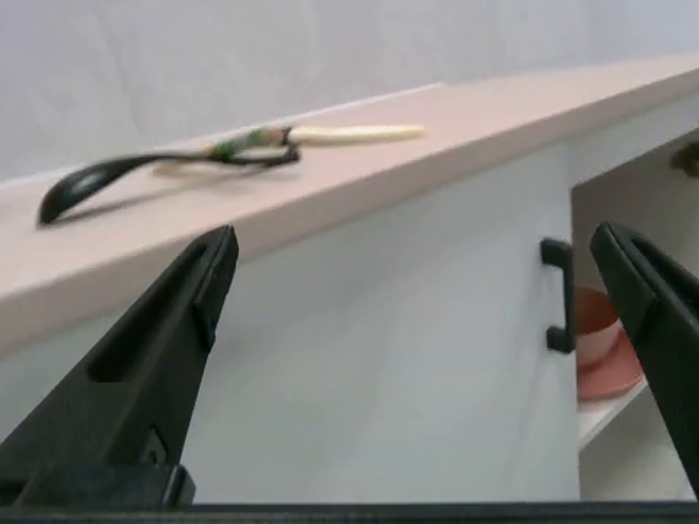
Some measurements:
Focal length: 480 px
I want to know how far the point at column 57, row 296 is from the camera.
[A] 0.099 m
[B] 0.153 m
[B]
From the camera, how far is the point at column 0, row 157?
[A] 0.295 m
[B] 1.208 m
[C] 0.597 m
[C]
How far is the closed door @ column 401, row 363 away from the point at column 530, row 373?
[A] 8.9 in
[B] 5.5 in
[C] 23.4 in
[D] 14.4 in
[B]
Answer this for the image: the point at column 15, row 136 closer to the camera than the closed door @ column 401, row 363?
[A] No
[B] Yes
[A]
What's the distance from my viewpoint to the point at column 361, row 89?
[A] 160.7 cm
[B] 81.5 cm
[B]
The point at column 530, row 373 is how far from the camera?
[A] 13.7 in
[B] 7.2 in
[A]
